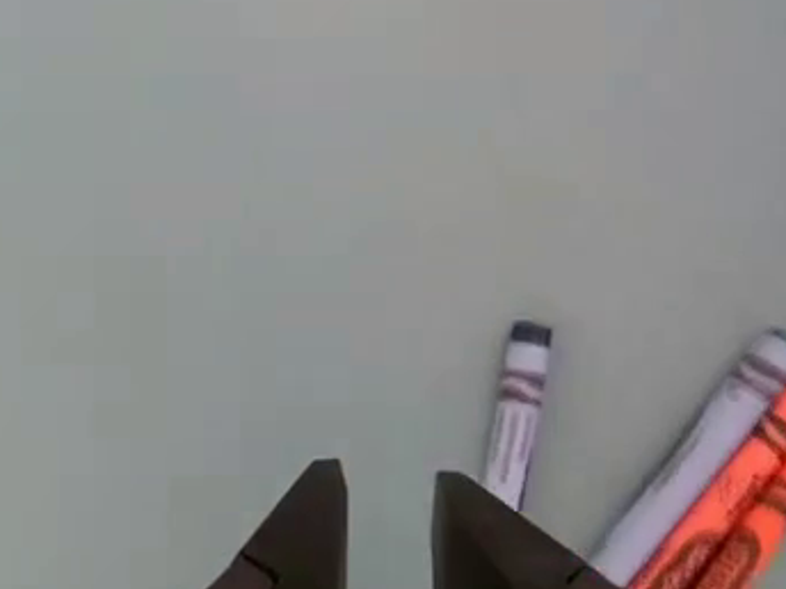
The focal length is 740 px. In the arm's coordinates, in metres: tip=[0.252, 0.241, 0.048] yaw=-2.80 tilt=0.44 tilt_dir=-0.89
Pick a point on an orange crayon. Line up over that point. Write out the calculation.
Orange crayon: at (666, 578)
Going straight down, the gripper lands at: (411, 476)
Gap right in the image ~ 0.054 m
Gap up in the image ~ -0.021 m
Image right, in the arm's axes = (cos(yaw), sin(yaw)) = (cos(-2.80), sin(-2.80)) = (-0.942, -0.335)
Image up, in the arm's axes = (-sin(yaw), cos(yaw)) = (0.335, -0.942)
Move = gap right * image right + gap up * image up = 0.054 * (-0.942, -0.335) + (-0.021) * (0.335, -0.942) = (-0.058, 0.002) m
Target = tip + move = (0.252, 0.241) + (-0.058, 0.002) = (0.194, 0.243) m
Length of the move = sqrt((-0.058)**2 + 0.002**2) = 0.058 m
Lined up to begin with (within 0.02 m)? 0.058 >= 0.02, so no
